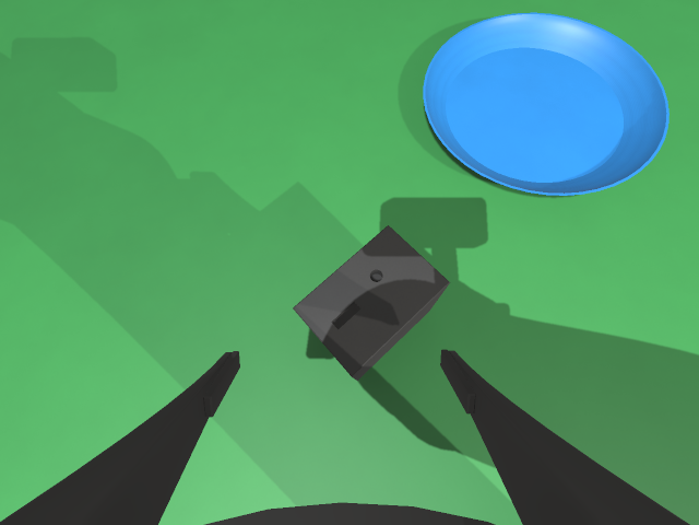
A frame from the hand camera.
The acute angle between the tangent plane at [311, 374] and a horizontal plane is 0 deg.
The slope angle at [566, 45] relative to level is 36 deg.
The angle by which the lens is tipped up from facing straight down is 21 deg.
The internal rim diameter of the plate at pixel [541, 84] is 17 centimeters.
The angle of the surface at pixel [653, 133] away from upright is 45 deg.
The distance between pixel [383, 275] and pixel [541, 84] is 23 centimeters.
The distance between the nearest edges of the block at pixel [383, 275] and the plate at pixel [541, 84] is 9 centimeters.
